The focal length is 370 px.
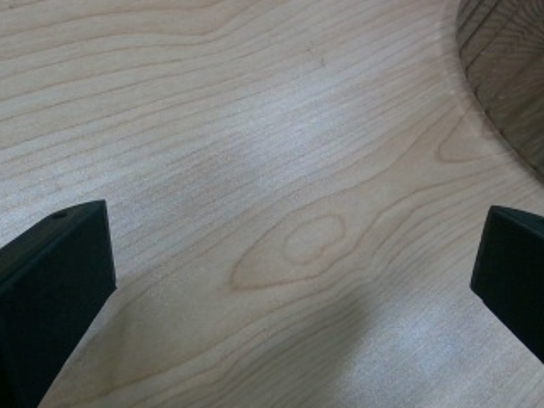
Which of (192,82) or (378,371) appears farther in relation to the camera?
(192,82)

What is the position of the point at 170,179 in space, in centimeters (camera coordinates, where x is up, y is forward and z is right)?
(0.8, 12.1, -3.4)

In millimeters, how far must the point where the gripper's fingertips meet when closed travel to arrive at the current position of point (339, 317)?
32

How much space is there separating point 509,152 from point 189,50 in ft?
0.455

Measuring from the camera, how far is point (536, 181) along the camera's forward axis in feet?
0.508

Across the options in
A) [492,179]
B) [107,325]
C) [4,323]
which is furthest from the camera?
[492,179]

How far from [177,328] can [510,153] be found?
0.149 metres

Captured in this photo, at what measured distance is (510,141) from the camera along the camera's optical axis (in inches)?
6.19

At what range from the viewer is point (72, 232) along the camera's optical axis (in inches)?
2.74

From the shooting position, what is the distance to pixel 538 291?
0.242 ft

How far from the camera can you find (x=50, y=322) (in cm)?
6.3

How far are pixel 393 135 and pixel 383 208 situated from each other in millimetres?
34

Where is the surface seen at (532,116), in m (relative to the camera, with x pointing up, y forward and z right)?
(0.034, 0.146, 0.101)

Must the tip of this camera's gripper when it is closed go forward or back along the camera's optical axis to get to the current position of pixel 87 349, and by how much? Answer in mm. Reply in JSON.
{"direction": "back", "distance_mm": 17}

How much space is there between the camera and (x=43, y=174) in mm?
112

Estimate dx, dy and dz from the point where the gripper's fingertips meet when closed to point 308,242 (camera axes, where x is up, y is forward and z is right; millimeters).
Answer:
(-6, 10, 6)

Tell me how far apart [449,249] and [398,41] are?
10.0cm

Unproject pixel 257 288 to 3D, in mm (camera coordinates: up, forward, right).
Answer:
(-26, 113, -5)

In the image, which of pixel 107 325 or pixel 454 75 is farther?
pixel 454 75

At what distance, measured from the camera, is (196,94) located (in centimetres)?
13.6

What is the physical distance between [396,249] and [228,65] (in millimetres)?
94

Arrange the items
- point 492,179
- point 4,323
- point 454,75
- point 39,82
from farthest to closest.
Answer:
point 454,75 → point 492,179 → point 39,82 → point 4,323

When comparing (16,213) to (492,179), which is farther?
(492,179)

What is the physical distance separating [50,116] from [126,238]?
5.1 centimetres

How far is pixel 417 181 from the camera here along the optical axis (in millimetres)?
142

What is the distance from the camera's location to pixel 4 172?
0.359ft

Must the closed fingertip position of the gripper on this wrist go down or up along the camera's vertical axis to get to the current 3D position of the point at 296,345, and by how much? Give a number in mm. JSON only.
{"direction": "down", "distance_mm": 35}
